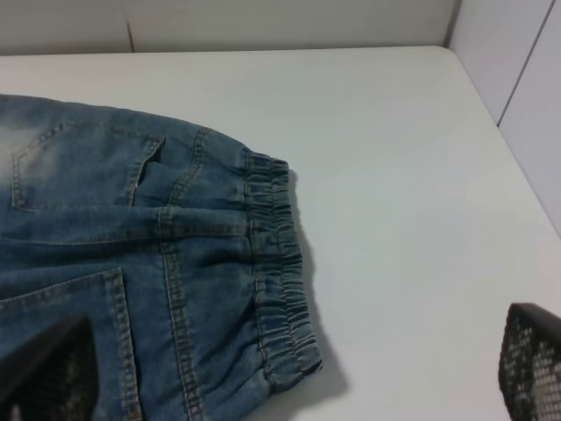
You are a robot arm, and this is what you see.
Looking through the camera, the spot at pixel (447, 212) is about 20.0 inches away.
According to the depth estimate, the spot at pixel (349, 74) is 25.8 inches from the camera.
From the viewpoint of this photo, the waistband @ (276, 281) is 16.8 inches away.
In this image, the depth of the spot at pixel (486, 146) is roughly 22.6 inches.
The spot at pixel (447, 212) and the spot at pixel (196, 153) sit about 9.8 inches from each other.
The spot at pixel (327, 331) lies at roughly 16.4 inches from the camera.
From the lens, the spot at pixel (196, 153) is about 20.7 inches away.
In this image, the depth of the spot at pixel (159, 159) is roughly 20.2 inches.
